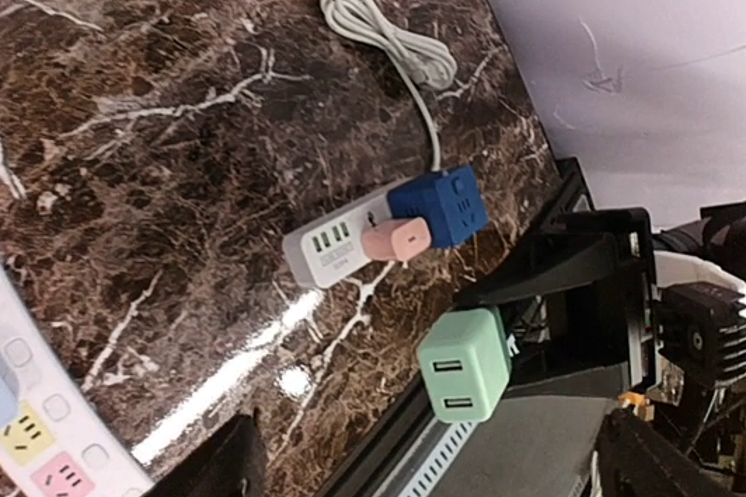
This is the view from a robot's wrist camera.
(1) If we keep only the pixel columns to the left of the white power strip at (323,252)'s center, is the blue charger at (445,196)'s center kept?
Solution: no
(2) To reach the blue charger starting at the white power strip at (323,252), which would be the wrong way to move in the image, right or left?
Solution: left
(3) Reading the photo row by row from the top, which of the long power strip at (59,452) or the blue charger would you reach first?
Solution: the blue charger
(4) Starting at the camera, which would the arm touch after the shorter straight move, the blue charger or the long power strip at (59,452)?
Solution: the long power strip
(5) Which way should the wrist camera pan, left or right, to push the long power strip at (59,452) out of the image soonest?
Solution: right
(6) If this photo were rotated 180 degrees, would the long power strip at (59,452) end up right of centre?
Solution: yes
